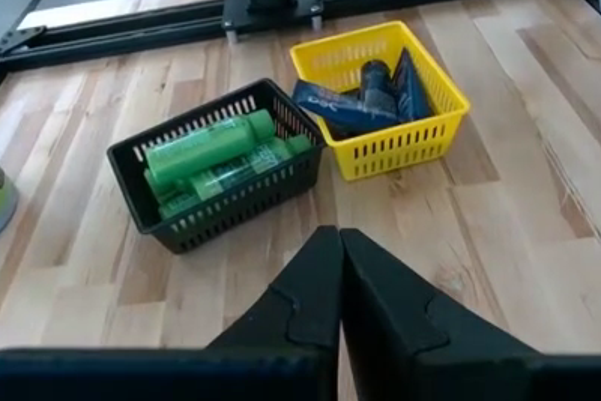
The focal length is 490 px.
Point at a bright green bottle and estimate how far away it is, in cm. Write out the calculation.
Location: (214, 144)
Opposite edges: (150, 170), (272, 122)
Span in the image = √((272 − 150)² + (170 − 122)²) = 131 px
Actual span ≈ 9.7 cm
Depth = focal length × actual span / span in the image = 490 × 9.7 / 131 = 36.3 cm
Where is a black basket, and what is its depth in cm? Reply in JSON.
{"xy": [244, 200], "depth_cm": 37.0}
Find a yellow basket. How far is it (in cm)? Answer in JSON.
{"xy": [331, 57], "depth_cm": 47.9}
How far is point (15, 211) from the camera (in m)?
0.449
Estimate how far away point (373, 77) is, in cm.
45.8
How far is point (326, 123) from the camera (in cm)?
40.4
